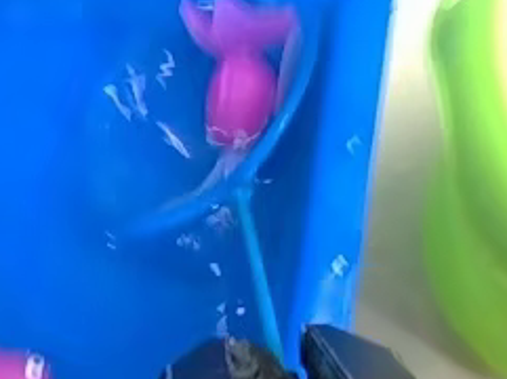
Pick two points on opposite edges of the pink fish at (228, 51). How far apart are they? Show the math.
Physical span ≈ 3.4 cm
Endpoints: (207, 139), (242, 0)
Apparent span = √((242 − 207)² + (139 − 0)²) = 143 px
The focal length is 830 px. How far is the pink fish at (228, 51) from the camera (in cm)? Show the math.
Depth = focal length × physical span / apparent span = 830 × 3.4 / 143 = 19.7 cm
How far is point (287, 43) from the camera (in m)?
0.192
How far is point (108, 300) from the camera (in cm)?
19.5
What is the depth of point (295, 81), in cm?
18.4
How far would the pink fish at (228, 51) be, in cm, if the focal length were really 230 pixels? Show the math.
Depth = focal length × physical span / apparent span = 230 × 3.4 / 143 = 5.5 cm
